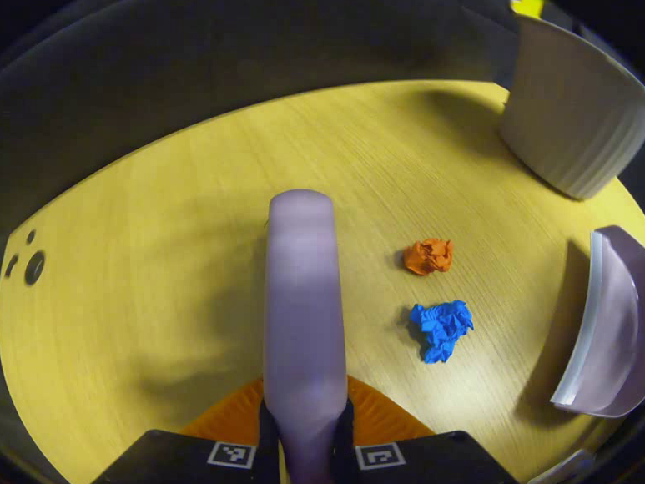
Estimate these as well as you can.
[INFO] far object the spot at pixel (284, 222) vs the spot at pixel (481, 299): The spot at pixel (481, 299).
[INFO] the spot at pixel (481, 267) camera range: 188 mm.
[INFO] distance from camera to the spot at pixel (409, 274): 184 mm.
[INFO] sensor-to-spot at pixel (488, 371) distance: 147 mm.
